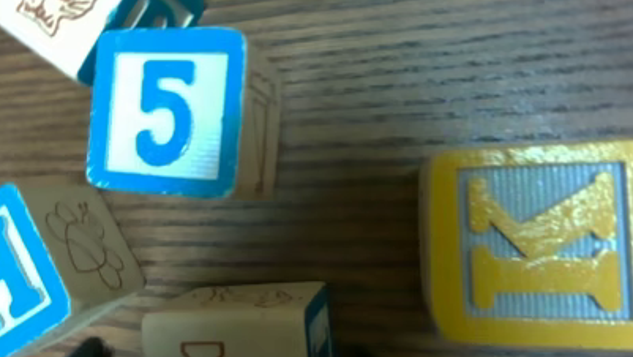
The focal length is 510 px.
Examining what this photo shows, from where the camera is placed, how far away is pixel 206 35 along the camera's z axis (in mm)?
88

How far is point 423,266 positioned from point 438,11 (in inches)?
2.24

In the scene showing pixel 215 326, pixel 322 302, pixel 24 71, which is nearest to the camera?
pixel 215 326

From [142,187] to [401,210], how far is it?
0.180 feet

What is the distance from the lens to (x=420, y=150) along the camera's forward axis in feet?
0.372

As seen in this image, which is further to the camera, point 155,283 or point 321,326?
point 155,283

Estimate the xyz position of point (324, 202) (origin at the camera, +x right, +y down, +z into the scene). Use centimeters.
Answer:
(0.1, 0.5, 11.6)

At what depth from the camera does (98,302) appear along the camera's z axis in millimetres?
98

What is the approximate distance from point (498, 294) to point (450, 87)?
0.048 metres

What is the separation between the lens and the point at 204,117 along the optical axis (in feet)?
0.287

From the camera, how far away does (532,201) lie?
8.1cm

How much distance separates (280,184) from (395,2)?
0.154 ft

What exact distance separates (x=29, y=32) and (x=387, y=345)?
0.321ft

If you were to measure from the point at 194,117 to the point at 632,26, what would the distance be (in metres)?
0.086

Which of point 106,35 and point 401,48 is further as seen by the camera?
point 401,48

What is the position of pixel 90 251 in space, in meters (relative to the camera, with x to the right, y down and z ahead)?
(-0.049, 0.016, 0.105)

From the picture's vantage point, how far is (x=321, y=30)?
11.7cm

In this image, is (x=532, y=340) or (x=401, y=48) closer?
(x=532, y=340)

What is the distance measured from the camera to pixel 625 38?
109 mm

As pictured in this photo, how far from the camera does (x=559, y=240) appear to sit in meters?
0.080

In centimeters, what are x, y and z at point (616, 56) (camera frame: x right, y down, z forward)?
(5.7, -2.4, 10.9)

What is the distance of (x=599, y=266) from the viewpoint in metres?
0.079

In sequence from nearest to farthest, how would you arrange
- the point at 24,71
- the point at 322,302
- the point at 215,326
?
1. the point at 215,326
2. the point at 322,302
3. the point at 24,71
